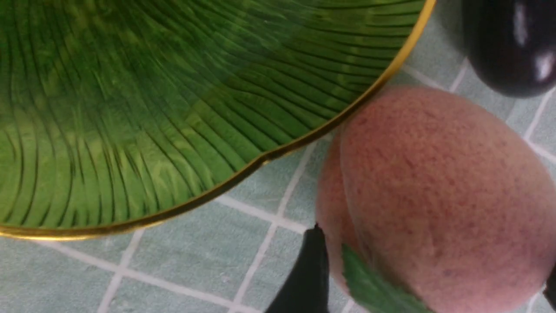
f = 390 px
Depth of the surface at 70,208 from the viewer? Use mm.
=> 116 millimetres
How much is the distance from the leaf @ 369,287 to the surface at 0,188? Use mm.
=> 111 millimetres
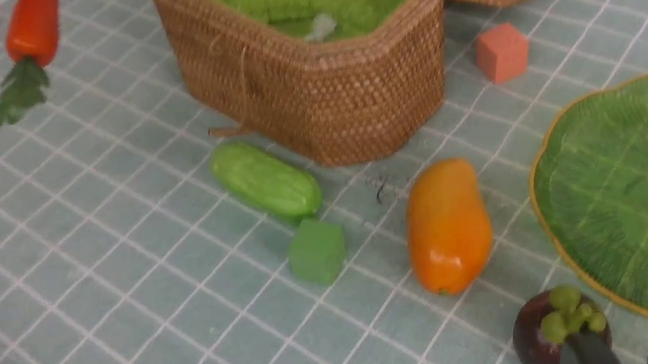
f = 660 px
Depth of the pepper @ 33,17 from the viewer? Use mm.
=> 556 millimetres
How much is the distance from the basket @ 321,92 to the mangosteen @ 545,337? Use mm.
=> 257 millimetres
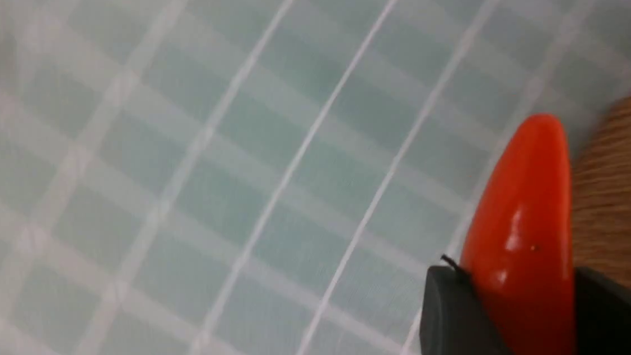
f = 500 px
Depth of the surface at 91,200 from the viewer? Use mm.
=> 275 millimetres
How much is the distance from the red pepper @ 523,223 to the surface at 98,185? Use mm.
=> 239 millimetres
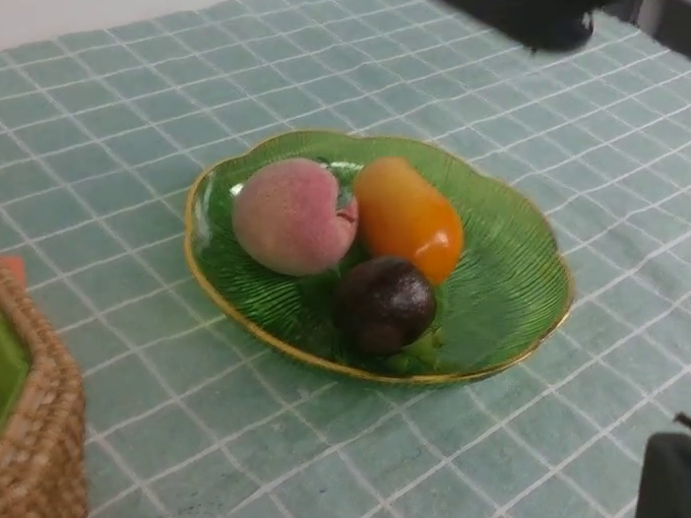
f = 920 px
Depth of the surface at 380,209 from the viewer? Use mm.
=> 569 millimetres
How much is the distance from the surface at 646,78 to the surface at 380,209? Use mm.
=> 452 millimetres
